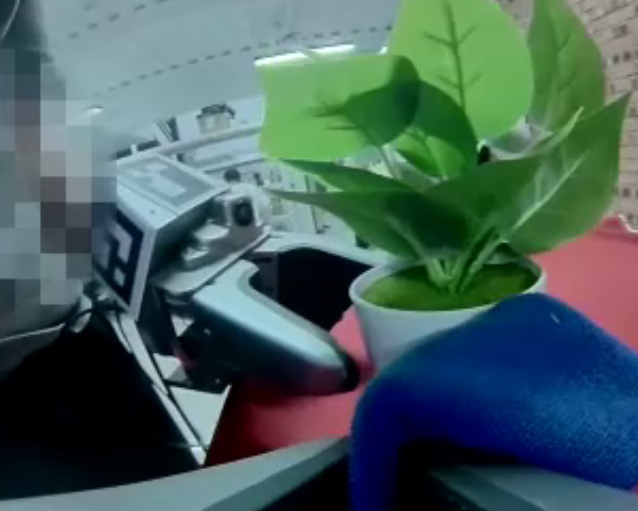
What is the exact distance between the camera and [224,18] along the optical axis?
3.915 metres

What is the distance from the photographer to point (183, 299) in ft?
0.639

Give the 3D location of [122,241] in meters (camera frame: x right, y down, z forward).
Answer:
(-0.133, -0.011, 0.208)

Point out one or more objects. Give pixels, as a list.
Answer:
- white flower pot (398,320)
- blue cloth (519,382)

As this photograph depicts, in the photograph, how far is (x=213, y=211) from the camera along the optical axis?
24.4 cm

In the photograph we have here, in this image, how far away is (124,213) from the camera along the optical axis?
0.204m

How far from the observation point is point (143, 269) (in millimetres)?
203

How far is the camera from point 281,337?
174 mm

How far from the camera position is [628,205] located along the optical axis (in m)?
1.282

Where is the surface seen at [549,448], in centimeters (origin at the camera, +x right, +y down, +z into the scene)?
(6.5, 5.6, 6.9)

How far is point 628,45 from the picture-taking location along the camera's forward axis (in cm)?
102.9
